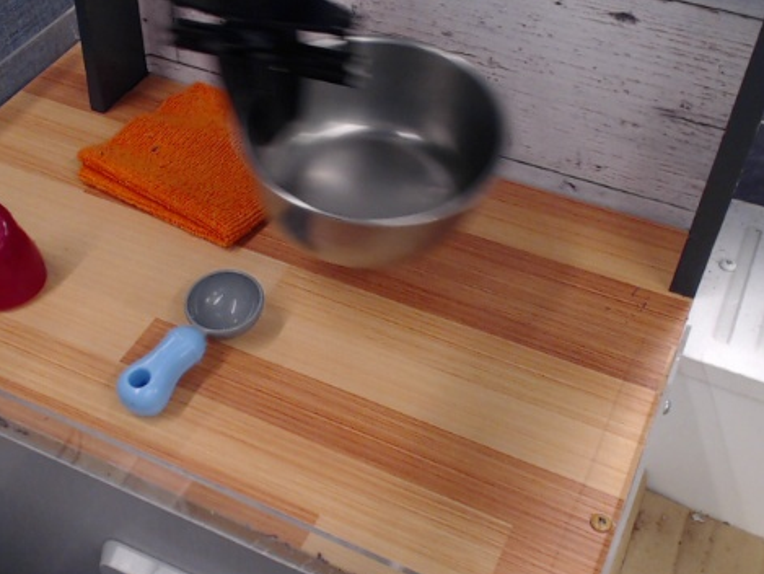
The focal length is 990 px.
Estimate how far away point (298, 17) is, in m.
0.426
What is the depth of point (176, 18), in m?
0.465
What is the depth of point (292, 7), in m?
0.433
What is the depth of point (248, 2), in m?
0.424
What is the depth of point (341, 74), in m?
0.432
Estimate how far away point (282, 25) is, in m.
0.424
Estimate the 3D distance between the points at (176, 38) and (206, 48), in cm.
1.7
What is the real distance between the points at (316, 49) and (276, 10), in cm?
2.5
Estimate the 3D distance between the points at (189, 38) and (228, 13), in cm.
3.9
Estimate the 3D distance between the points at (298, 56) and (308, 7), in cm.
2.1
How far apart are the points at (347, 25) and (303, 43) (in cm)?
3.4
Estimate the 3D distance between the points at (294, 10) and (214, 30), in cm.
4.9
